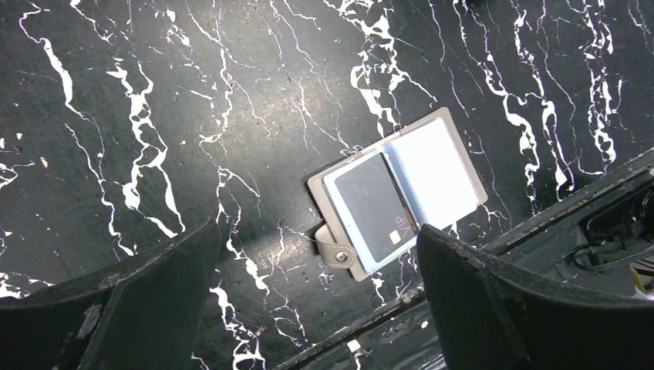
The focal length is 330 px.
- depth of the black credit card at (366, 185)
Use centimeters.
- Maybe 29.4 cm.
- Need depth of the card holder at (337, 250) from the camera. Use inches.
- 11.4 in or so.
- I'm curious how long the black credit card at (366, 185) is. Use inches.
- I'd put the black credit card at (366, 185) at 3.3 in.
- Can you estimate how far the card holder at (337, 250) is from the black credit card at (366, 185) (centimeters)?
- Roughly 6.3 cm in a straight line.
